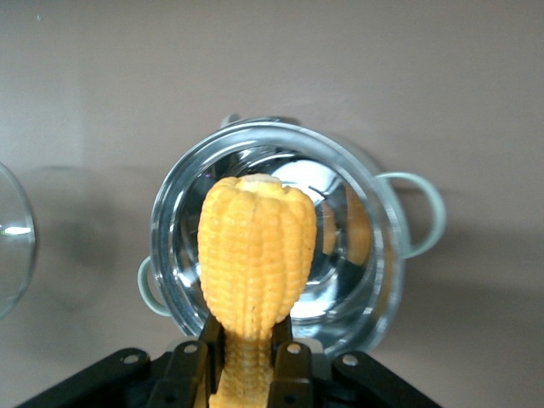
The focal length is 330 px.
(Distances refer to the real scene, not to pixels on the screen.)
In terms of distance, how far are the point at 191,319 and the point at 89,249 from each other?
0.313 m

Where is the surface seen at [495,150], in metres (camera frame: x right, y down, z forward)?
(0.232, -0.057, 0.343)

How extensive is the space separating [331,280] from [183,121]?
0.290m

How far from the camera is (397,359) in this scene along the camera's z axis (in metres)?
0.400

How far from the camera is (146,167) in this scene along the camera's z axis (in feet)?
1.584

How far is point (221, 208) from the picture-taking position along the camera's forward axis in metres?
0.129

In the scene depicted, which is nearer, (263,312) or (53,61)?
(263,312)

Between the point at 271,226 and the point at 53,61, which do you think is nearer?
the point at 271,226

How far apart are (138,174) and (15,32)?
13.03 inches

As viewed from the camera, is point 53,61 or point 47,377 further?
point 47,377

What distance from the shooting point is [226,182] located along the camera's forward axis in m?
0.139

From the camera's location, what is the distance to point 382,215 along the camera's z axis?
0.263 m

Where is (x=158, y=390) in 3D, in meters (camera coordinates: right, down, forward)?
(-0.032, 0.051, 0.090)

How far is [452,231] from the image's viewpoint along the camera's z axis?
36.4 centimetres

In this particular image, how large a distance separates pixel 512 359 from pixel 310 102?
36.9 cm

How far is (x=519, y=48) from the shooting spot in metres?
0.326

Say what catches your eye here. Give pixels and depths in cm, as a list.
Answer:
- cob (254, 264): 12.6 cm

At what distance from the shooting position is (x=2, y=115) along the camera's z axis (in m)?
0.569
